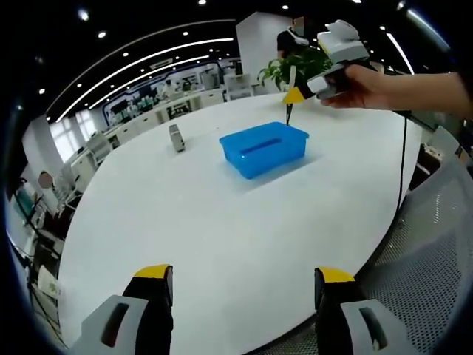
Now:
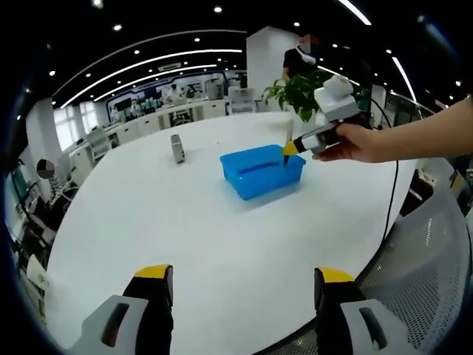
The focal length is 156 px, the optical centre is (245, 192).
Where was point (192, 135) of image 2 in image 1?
[191, 124]
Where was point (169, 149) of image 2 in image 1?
[168, 140]
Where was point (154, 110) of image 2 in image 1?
[152, 107]
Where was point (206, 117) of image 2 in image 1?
[204, 106]
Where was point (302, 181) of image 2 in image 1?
[307, 155]
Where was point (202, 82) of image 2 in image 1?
[196, 74]
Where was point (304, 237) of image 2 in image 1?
[314, 213]
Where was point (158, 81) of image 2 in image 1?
[152, 79]
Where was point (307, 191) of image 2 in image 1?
[313, 165]
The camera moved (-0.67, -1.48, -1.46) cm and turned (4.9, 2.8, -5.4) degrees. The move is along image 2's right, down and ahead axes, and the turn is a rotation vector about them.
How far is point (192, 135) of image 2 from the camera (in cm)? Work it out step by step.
Match in image 1: (191, 124)
Lens distortion: too large to triangulate
Depth by eye ≈ 69.8 cm
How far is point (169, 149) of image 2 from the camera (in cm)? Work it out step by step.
Match in image 1: (168, 140)
Lens distortion: too large to triangulate
Depth by eye ≈ 57.6 cm
